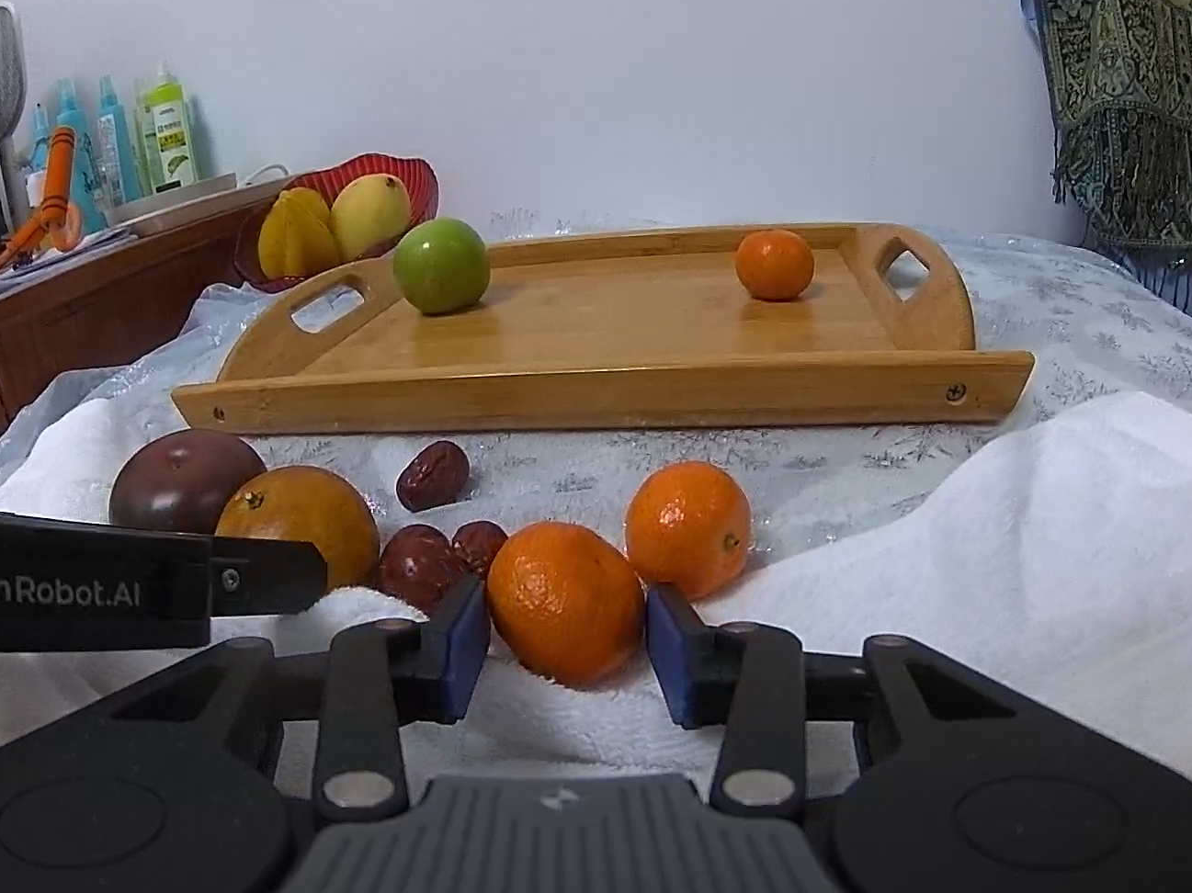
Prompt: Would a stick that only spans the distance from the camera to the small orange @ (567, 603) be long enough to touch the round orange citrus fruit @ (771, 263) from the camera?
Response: no

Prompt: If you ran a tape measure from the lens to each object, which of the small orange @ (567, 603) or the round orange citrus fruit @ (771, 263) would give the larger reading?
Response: the round orange citrus fruit

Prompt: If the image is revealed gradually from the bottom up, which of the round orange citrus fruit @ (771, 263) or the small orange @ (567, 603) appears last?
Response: the round orange citrus fruit

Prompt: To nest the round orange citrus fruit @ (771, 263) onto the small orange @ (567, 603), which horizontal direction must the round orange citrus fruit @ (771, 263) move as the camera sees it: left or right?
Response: left

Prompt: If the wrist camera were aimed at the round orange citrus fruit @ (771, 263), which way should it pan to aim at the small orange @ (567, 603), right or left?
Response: left

